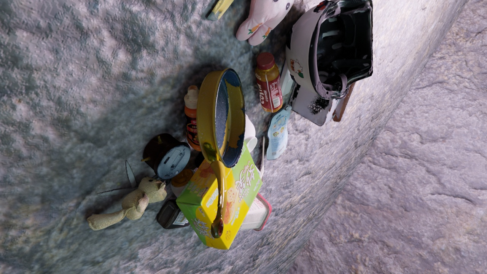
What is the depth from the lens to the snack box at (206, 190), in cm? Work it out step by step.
Opposite edges: (246, 145), (197, 235)
Real size across the view ≈ 23.3 cm
Apparent size = √((246 − 197)² + (235 − 145)²) = 102 px
Focal length ≈ 350 px
Distance from the camera = focal length × real size / apparent size = 350 × 23.3 / 102 = 80.0 cm
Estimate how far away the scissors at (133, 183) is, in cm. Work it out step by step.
Opposite edges: (97, 193), (161, 200)
Real size across the view ≈ 13.2 cm
Apparent size = √((161 − 97)² + (200 − 193)²) = 64 px
Distance from the camera = focal length × real size / apparent size = 350 × 13.2 / 64 = 72.2 cm
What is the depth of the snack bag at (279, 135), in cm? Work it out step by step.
Opposite edges: (281, 109), (275, 159)
Real size across the view ≈ 15.5 cm
Apparent size = √((281 − 275)² + (159 − 109)²) = 50 px
Distance from the camera = focal length × real size / apparent size = 350 × 15.5 / 50 = 108.5 cm
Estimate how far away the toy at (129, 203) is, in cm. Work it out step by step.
Opposite edges: (93, 230), (162, 181)
Real size across the view ≈ 16.3 cm
Apparent size = √((162 − 93)² + (230 − 181)²) = 85 px
Distance from the camera = focal length × real size / apparent size = 350 × 16.3 / 85 = 67.1 cm
